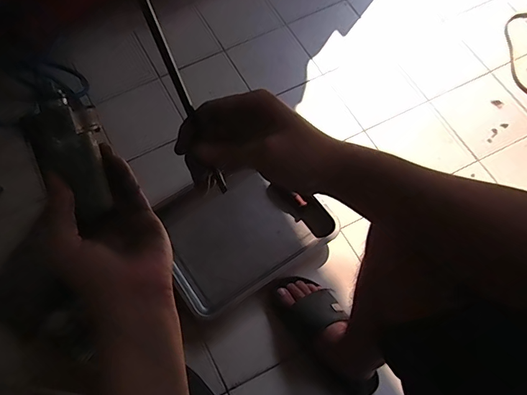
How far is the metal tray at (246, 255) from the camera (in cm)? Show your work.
Opposite edges: (177, 293), (317, 200)
Actual span ≈ 38.0 cm
Apparent span = √((317 − 177)² + (293 − 200)²) = 168 px
Focal length ≈ 390 px
Depth = focal length × actual span ÷ apparent span = 390 × 38.0 ÷ 168 = 88.2 cm
